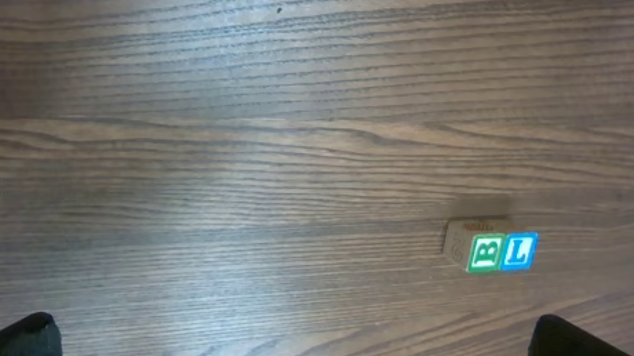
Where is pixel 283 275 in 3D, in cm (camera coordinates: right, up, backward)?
(-2.5, -6.9, -31.7)

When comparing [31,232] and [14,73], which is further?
[31,232]

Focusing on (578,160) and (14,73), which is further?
(578,160)

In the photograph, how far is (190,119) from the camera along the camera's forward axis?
264mm

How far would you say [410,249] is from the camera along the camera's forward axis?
0.35 metres

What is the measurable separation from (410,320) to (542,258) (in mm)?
136

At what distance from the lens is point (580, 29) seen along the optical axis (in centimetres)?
35.2

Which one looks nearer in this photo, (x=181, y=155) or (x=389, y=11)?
(x=181, y=155)

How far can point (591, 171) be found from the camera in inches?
15.72

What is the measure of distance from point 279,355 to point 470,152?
0.692 feet

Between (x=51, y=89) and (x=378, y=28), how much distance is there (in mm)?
198

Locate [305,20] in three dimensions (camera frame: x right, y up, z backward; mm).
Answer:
(-8, 96, -273)

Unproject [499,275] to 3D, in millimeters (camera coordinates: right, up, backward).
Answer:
(156, -84, -395)

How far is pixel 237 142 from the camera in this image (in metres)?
0.28

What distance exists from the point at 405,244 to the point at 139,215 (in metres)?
0.20

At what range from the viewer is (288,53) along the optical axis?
0.902ft

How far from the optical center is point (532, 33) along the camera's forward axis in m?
0.34

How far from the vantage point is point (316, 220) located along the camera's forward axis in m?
0.32

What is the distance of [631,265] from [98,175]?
48.9 centimetres

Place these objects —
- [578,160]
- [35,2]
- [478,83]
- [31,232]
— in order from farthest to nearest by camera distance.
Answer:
[578,160], [478,83], [31,232], [35,2]

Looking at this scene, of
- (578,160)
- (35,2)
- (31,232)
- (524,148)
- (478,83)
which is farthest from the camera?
(578,160)

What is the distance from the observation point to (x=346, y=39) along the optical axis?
286 mm

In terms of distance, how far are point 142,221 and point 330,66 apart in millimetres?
152
